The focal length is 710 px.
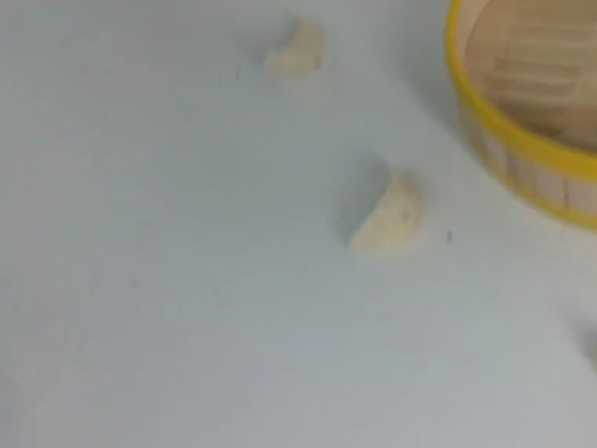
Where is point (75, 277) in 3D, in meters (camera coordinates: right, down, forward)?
(-0.144, 0.035, 0.486)

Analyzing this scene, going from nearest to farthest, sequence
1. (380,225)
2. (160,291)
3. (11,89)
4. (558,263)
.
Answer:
(558,263)
(380,225)
(160,291)
(11,89)

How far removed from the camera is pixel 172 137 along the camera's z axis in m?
0.523

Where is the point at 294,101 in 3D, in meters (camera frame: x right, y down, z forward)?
(-0.002, -0.084, 0.500)

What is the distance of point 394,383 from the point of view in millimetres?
368

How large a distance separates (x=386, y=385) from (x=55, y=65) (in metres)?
0.406

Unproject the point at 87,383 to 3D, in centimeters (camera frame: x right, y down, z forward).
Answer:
(-12.4, 9.5, 43.8)

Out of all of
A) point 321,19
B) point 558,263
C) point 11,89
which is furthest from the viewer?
point 11,89

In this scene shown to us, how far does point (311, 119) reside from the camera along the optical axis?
0.486 m

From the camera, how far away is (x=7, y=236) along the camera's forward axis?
1.733ft

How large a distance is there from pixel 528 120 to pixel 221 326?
0.695 feet

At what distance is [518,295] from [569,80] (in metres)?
0.125

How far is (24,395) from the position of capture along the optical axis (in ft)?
1.479

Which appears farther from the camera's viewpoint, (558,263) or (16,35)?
(16,35)

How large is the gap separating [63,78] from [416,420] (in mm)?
409

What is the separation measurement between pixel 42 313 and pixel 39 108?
19.0cm

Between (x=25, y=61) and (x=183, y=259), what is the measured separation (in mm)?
277

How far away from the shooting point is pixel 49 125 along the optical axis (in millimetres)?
578

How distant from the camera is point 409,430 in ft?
1.158

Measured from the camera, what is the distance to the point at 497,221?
1.296ft

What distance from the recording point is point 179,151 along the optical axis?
51.3cm

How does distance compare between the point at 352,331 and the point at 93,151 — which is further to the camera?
the point at 93,151

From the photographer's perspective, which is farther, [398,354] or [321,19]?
[321,19]
